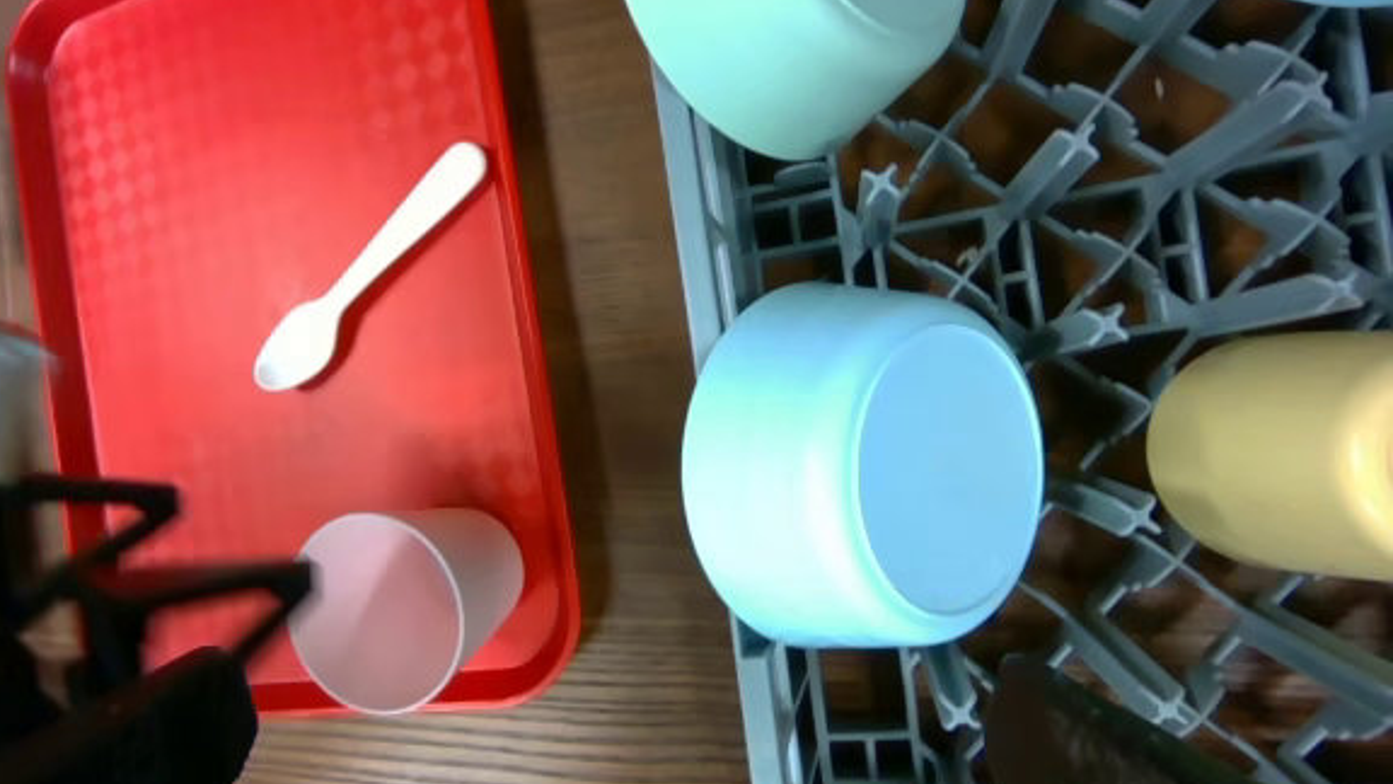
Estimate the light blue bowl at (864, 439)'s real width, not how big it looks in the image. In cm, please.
11.1 cm

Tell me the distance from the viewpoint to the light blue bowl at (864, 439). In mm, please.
197 mm

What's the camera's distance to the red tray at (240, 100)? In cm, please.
40.8 cm

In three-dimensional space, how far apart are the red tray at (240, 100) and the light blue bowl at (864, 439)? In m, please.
0.373 m

